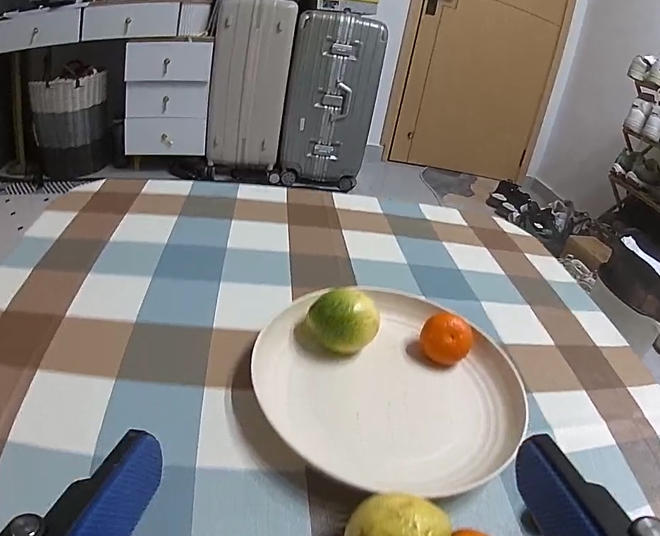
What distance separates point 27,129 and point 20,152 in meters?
0.112

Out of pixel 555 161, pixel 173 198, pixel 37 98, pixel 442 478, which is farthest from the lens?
pixel 555 161

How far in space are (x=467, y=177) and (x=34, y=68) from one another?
2.380 m

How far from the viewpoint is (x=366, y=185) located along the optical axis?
1940 mm

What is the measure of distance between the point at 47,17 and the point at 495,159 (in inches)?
94.70

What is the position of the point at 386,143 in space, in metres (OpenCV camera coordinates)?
(0.303, -0.679, 2.279)

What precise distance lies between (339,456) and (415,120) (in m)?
2.224

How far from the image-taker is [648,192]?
130.6 cm

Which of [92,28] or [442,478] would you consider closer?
[442,478]

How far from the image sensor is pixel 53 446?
0.213 metres

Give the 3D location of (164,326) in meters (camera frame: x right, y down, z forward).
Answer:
(-0.132, 0.044, 0.327)

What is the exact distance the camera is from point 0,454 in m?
0.194

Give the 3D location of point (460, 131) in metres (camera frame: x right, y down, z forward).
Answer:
(0.721, -0.777, 2.280)

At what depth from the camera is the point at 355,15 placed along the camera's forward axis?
58.48 inches

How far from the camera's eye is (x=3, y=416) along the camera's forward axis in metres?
0.217

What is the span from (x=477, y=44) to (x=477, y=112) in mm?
399

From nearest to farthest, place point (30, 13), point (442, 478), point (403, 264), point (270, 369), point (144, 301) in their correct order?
1. point (442, 478)
2. point (270, 369)
3. point (144, 301)
4. point (403, 264)
5. point (30, 13)

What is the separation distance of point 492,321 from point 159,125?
1584 millimetres

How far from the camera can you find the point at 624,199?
156.3cm

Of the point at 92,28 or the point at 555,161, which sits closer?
the point at 92,28

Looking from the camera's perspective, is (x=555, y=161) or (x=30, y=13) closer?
(x=30, y=13)

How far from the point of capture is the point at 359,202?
23.88 inches

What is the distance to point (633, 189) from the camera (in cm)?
138.6
